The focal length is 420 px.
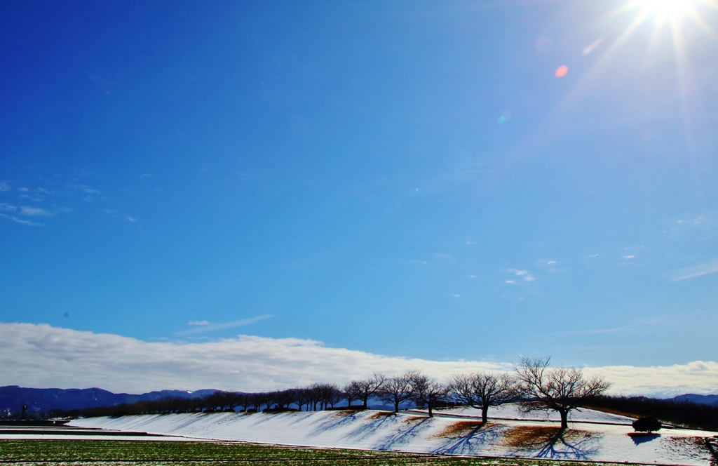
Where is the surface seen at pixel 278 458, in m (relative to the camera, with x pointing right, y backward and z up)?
(-6.36, -32.97, -17.86)

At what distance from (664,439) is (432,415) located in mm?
39454

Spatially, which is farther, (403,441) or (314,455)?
(403,441)

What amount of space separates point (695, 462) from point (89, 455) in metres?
50.4

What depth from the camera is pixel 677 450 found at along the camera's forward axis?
126ft

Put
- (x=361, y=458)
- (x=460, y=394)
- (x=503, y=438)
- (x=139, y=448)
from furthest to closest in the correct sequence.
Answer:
(x=460, y=394) → (x=503, y=438) → (x=139, y=448) → (x=361, y=458)

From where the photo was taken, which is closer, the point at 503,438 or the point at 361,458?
the point at 361,458

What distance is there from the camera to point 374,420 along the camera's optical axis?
239ft

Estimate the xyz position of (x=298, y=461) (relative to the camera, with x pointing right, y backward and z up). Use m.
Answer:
(-4.54, -31.17, -17.10)

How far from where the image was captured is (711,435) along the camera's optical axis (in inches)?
1772

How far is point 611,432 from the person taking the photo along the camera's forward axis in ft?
150

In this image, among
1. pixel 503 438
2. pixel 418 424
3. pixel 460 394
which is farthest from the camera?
pixel 460 394

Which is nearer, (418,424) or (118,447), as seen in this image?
(118,447)

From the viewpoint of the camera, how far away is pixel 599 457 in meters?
39.6

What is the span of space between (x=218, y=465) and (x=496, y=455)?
3142 centimetres

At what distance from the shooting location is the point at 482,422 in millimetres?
60406

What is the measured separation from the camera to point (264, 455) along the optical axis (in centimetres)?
3597

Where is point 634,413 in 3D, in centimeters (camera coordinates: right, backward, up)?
(5061, -7631, -3299)

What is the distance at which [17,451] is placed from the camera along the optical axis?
3469cm

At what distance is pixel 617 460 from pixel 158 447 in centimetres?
4524

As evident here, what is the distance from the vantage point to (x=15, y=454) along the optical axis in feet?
106

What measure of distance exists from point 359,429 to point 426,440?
15368 mm

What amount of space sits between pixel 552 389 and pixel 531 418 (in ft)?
64.0
